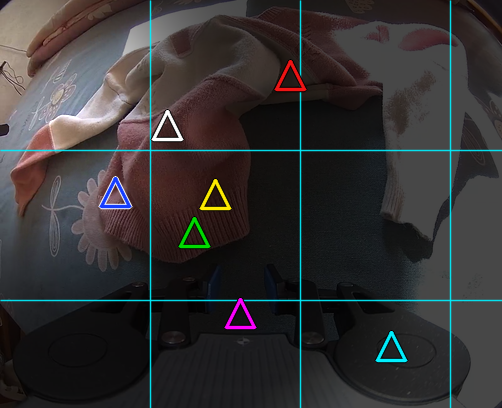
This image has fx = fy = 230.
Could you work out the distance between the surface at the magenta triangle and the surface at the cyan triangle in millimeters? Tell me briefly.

I get 159 millimeters.

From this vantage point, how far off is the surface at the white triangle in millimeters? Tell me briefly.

The camera is 155 millimeters from the surface at the white triangle.

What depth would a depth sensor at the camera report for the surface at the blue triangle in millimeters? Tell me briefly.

The surface at the blue triangle sits about 250 millimeters away.

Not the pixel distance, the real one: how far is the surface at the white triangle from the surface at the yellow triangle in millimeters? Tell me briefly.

Around 65 millimeters, point to point.

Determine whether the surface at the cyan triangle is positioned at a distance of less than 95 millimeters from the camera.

yep

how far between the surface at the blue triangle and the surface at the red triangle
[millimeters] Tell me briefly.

236 millimeters or so.

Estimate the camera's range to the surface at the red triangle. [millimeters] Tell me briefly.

210 millimeters, roughly.

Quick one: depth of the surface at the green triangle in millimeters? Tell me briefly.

Around 183 millimeters.

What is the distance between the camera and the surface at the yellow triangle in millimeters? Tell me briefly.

I'd say 184 millimeters.

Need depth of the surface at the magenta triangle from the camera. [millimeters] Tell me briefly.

Maybe 193 millimeters.

